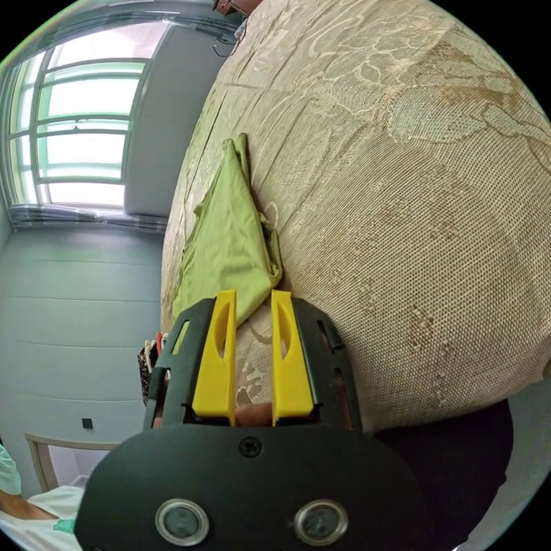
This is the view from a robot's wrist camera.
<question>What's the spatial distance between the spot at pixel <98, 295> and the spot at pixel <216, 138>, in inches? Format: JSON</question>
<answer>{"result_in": 92.2}</answer>
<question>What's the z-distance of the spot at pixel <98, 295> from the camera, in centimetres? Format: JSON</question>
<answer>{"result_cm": 170.6}</answer>
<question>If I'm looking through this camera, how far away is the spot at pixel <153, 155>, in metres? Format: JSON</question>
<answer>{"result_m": 1.690}</answer>
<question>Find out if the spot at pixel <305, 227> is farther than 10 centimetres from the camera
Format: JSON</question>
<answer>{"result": true}</answer>
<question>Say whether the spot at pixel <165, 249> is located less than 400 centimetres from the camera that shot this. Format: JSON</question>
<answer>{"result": true}</answer>
